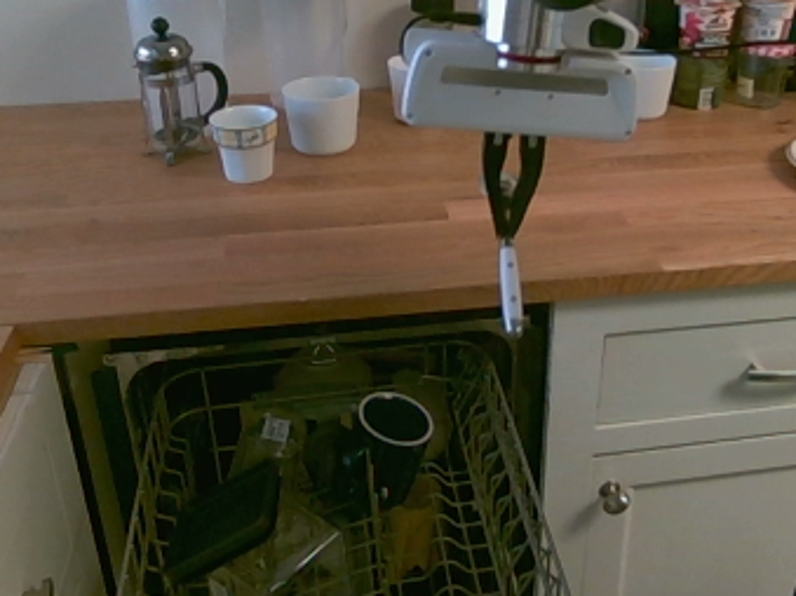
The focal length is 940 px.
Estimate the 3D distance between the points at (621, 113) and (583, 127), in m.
0.034
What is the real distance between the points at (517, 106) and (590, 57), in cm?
7.4
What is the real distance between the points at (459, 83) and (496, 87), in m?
0.032
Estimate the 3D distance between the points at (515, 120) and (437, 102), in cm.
6.9
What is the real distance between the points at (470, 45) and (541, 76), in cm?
6.6
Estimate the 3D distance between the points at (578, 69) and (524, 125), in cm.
6.6
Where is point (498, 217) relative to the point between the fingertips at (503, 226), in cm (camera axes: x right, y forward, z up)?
-0.5, -1.5, 0.9
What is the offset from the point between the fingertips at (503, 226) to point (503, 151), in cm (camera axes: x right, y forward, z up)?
-0.3, -3.7, 6.7
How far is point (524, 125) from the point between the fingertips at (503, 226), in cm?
10.4
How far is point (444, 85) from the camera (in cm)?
79.7
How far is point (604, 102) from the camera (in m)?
0.806
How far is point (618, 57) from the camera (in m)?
0.786
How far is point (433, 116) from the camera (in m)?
0.806
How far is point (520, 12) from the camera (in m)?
0.753
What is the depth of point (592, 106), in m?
0.807
